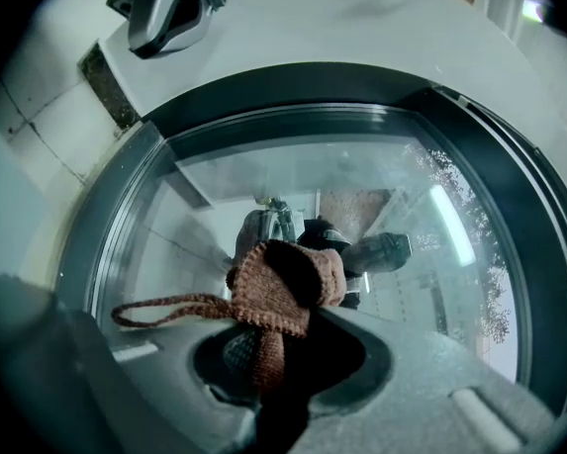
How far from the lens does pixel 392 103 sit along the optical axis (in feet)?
0.852

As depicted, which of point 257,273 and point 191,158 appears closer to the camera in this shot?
point 257,273

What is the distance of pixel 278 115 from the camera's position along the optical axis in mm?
327

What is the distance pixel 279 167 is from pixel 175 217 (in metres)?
0.505

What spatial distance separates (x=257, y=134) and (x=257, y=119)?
4.5 cm

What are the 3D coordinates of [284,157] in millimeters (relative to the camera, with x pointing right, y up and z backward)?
(1, 224, -459)

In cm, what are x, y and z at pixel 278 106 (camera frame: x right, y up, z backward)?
(-1.7, 29.6, -31.0)

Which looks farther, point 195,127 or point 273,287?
point 195,127

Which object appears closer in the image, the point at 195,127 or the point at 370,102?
the point at 370,102

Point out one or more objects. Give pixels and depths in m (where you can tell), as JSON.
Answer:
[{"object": "glass", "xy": [395, 162]}, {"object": "cloth", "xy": [281, 285], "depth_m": 0.096}]

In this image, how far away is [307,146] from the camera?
1.362ft

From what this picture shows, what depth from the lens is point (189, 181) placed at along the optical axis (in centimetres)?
55.5

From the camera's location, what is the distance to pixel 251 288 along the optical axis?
0.091m

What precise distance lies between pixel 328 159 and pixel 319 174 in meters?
0.074

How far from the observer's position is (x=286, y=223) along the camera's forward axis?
42.9 cm

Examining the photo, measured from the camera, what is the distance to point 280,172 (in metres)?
0.526

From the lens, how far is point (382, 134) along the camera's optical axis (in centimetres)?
34.1

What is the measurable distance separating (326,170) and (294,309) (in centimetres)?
50.7
